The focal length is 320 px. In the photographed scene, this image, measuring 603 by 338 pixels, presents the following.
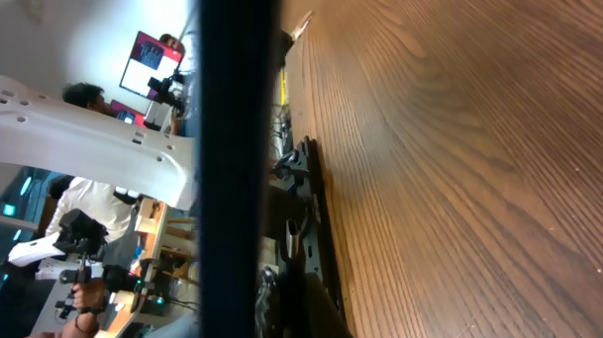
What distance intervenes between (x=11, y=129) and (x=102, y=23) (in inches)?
154.99

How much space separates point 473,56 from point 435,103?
5.5 cm

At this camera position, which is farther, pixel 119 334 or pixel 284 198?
pixel 119 334

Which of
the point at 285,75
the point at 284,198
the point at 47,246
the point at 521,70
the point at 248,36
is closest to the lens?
the point at 248,36

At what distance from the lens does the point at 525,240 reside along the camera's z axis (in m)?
0.22

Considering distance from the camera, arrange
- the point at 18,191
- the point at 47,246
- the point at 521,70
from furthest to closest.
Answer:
the point at 18,191 > the point at 47,246 > the point at 521,70

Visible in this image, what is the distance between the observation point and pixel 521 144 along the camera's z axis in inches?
9.52

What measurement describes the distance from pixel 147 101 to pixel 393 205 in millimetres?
3087

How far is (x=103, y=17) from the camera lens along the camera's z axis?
3.36m

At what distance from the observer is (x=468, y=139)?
0.925 ft

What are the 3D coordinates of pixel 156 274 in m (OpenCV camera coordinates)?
(-0.603, 0.440, 1.330)

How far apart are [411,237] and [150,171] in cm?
25.3

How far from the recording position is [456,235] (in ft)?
0.84

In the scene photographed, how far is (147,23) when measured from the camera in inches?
136.08

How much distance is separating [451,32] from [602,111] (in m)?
0.19

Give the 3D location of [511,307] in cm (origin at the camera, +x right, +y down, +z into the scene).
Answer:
(13.6, 9.0, 20.7)

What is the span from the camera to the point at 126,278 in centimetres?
125.2

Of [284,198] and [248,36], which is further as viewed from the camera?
[284,198]

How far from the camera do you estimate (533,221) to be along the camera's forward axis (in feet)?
0.71

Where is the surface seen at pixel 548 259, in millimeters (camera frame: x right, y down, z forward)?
(155, 57, 201)

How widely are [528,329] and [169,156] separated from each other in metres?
0.31

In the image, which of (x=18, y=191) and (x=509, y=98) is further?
(x=18, y=191)

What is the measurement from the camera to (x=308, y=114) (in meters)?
0.58
